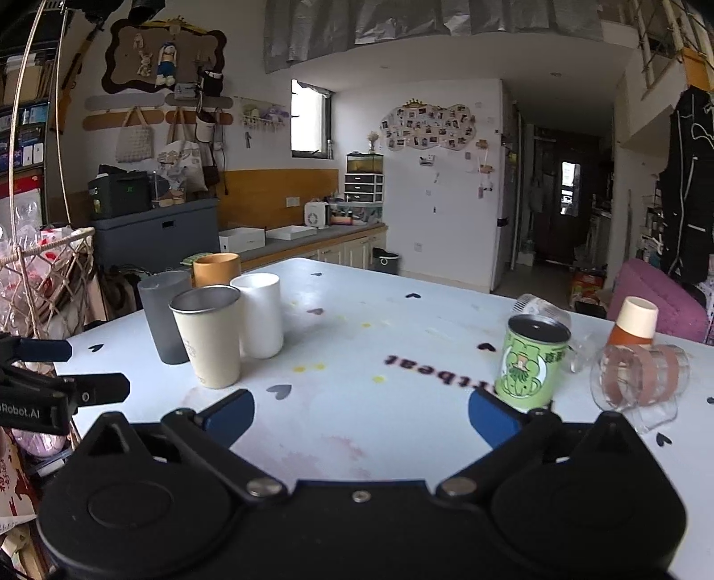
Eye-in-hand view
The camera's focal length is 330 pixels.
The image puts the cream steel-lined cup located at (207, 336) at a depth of 31.6 centimeters.
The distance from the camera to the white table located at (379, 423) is 30.9 centimeters.
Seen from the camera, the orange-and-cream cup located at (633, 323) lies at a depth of 32.4 centimeters.
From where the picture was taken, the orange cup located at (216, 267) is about 41.2 centimeters away.
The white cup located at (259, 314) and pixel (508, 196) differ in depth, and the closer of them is the white cup located at (259, 314).
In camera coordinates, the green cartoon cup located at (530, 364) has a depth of 30.1 centimeters.
